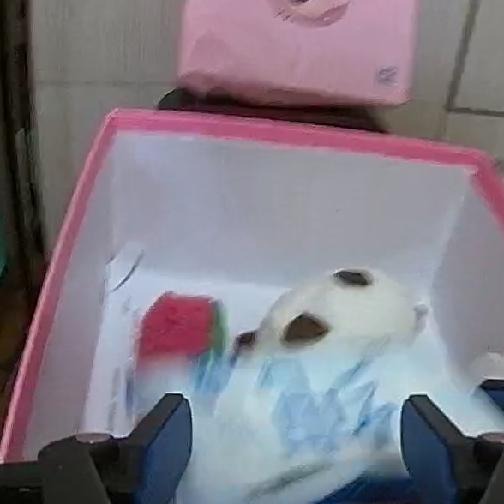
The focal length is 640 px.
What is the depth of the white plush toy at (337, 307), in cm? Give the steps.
Physical size ≈ 7.2 cm
Opposite edges: (268, 311), (419, 304)
Apparent size = √((419 − 268)² + (311 − 304)²) = 151 px
Depth = focal length × physical size / apparent size = 640 × 7.2 / 151 = 30.5 cm
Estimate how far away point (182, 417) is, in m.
0.137
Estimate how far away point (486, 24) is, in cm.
98.9
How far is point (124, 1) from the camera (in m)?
0.889
